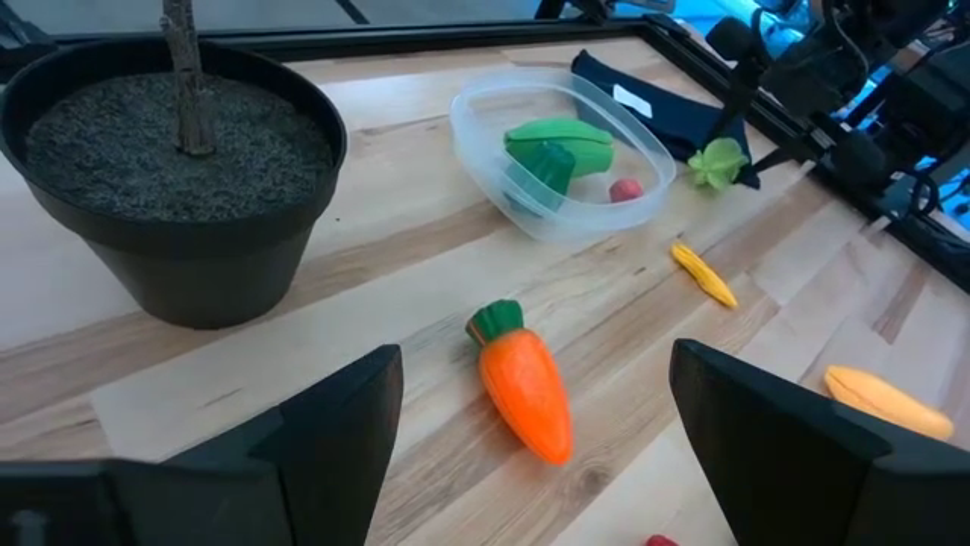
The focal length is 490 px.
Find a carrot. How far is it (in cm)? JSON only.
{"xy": [517, 364], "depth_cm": 25.9}
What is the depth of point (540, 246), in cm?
37.2
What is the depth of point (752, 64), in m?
0.44
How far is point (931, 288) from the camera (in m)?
0.54
